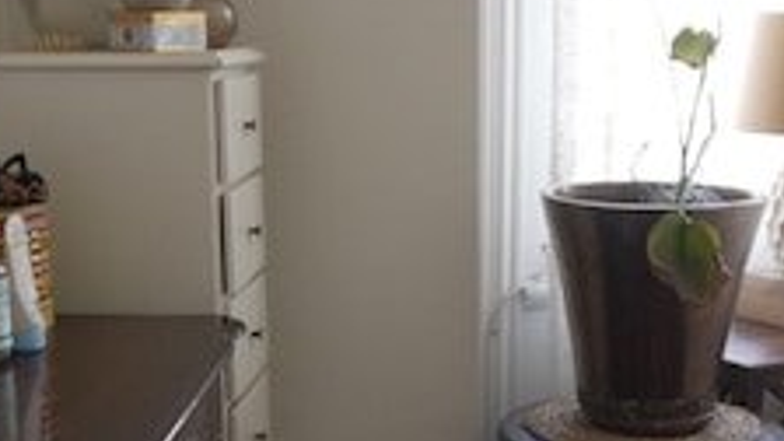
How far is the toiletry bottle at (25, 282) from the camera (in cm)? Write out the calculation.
Edges: (17, 212), (31, 353)
Real size: about 16.4 cm
Size in pixels = sqrt((31 - 17)^2 + (353 - 212)^2) = 142 px
Focal length: about 1440 px
Depth = focal length * real size / size in pixels = 1440 * 16.4 / 142 = 166.3 cm
